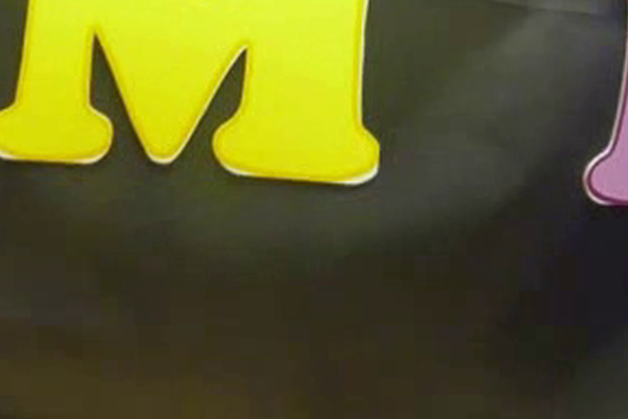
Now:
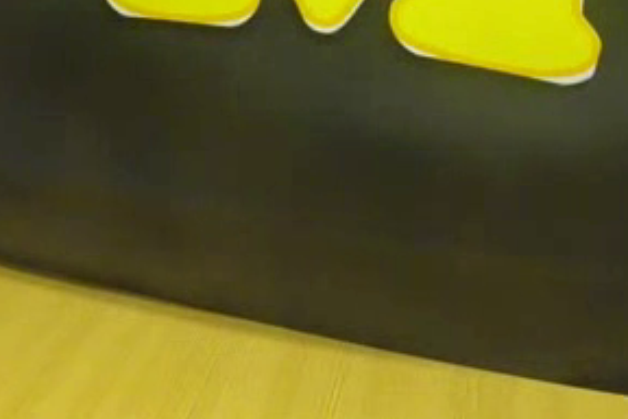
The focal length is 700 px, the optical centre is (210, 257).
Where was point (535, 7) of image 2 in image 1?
[323, 126]
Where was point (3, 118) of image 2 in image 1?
out of view
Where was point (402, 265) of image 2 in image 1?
[247, 361]
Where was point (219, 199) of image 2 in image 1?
[82, 318]
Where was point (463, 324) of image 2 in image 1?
[310, 412]
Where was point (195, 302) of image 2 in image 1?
out of view
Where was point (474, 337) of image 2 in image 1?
out of view
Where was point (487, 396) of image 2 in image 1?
out of view
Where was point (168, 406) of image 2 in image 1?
out of view
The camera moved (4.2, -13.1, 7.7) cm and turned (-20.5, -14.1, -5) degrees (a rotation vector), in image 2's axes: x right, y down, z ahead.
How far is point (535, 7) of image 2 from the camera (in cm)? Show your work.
Match in image 1: (323, 126)
Lens distortion: too large to triangulate
Depth by eye ≈ 42.8 cm
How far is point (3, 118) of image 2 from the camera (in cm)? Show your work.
Match in image 1: out of view, so can't triangulate
Depth by eye ≈ 63.8 cm
